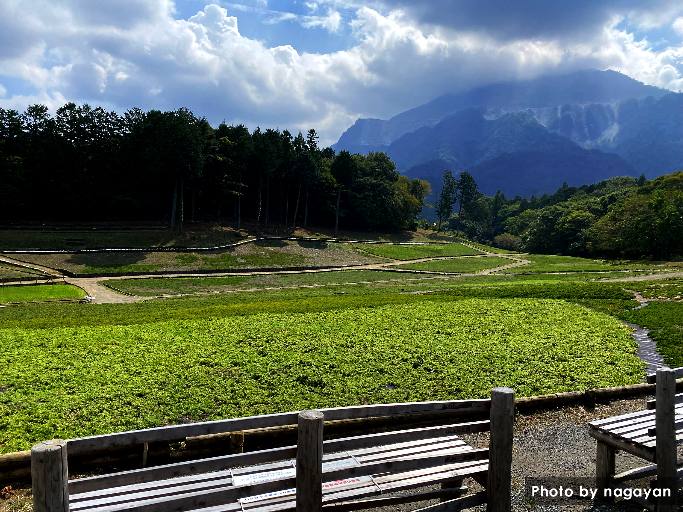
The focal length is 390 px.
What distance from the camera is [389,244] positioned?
73250 millimetres

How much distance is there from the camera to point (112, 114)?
61531 millimetres

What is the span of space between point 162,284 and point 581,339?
3268cm

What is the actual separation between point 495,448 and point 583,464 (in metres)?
3.19

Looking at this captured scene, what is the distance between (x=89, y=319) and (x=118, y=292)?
16.1 m

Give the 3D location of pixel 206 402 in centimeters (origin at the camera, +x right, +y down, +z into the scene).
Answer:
(-290, 315, 836)

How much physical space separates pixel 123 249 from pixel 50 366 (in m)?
38.8

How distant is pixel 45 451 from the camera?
3016 millimetres

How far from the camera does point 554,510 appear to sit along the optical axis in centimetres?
530

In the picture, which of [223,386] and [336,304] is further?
[336,304]

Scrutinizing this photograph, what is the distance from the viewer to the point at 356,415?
201 inches

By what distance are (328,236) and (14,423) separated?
64.1m

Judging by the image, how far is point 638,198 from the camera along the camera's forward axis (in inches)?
2584

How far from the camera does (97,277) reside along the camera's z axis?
37094 millimetres

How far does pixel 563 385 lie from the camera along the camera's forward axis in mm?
9555

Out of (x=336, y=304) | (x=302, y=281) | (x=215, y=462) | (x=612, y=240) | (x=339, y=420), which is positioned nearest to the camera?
(x=215, y=462)

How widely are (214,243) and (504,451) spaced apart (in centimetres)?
5231

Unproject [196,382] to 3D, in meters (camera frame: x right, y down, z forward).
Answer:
(-3.49, 3.05, 9.34)

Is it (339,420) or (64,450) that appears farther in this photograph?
(339,420)

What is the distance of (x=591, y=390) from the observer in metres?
8.77

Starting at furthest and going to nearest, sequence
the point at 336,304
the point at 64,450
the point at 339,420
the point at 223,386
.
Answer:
the point at 336,304 > the point at 223,386 > the point at 339,420 > the point at 64,450

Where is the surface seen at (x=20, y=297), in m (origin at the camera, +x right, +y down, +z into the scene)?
(-22.55, 2.94, 27.25)

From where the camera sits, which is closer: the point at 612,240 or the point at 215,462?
the point at 215,462
